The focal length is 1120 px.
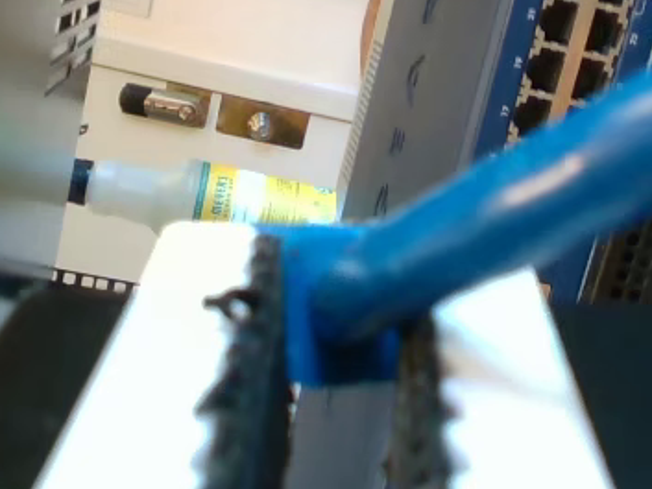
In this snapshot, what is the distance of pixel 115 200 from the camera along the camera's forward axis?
32.73 inches

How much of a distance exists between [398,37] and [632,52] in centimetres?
18.4

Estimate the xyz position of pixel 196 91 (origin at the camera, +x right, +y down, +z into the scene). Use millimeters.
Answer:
(-357, -424, 3138)

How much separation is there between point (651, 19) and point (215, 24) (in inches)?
111.79

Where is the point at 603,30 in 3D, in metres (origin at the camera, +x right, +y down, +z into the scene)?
(0.079, -0.061, 0.321)

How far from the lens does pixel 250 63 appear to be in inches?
122.58

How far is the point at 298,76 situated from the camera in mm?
3124

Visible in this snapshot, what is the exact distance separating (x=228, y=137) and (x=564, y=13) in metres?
2.89

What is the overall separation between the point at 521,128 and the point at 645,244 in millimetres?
51

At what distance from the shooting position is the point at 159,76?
3.12 m

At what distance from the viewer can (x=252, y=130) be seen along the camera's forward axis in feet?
10.41

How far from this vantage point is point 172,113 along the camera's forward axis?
315.5cm

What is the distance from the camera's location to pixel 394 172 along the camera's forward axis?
43.9 cm

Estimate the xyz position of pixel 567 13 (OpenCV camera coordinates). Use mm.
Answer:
(69, -66, 319)

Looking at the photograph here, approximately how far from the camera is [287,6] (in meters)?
3.07

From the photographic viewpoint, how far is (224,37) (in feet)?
10.15
